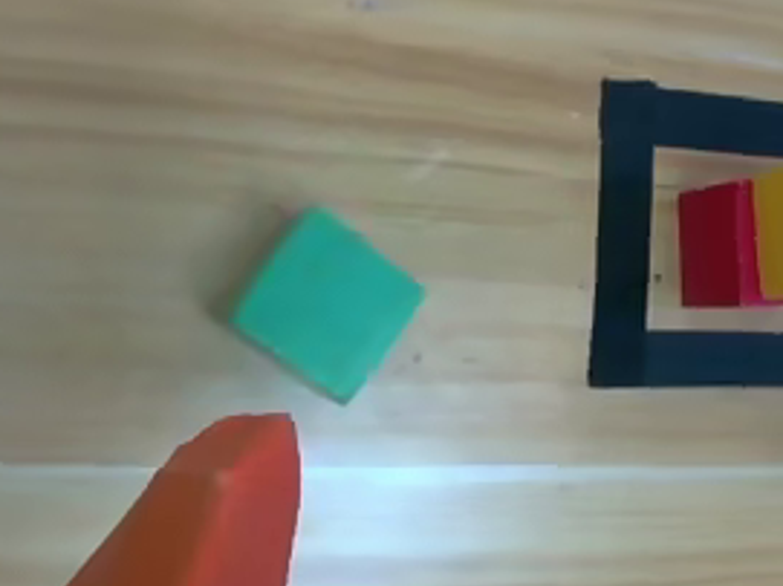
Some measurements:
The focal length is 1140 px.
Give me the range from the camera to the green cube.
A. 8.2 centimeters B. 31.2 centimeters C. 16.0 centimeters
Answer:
B
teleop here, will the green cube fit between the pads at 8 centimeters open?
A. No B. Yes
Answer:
B
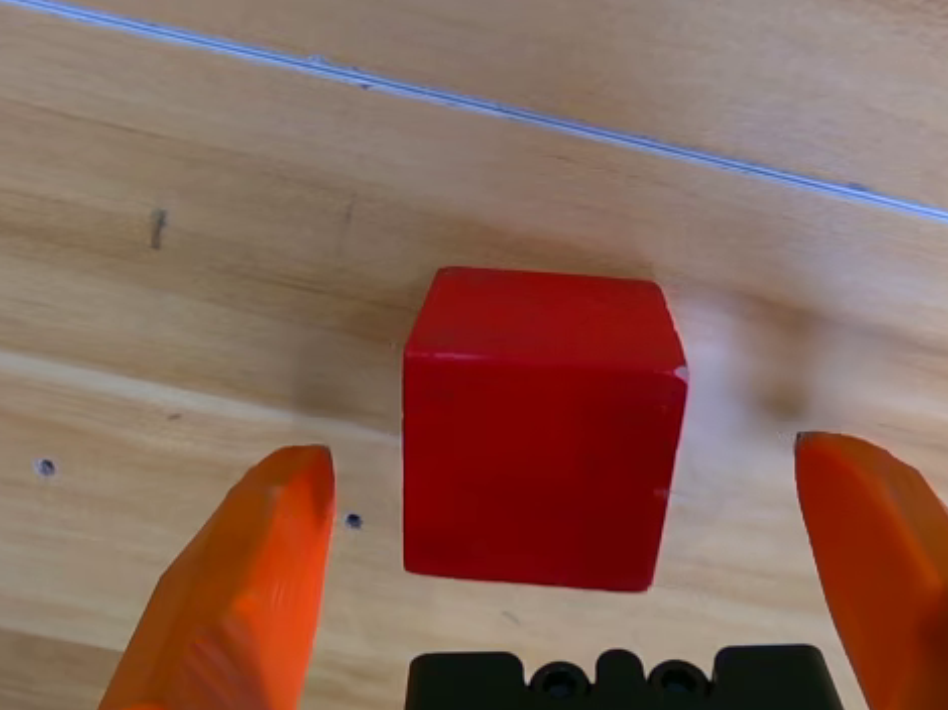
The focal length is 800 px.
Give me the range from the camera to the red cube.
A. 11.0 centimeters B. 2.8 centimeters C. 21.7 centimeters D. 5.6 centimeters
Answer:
A
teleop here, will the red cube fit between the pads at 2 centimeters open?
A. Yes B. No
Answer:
B
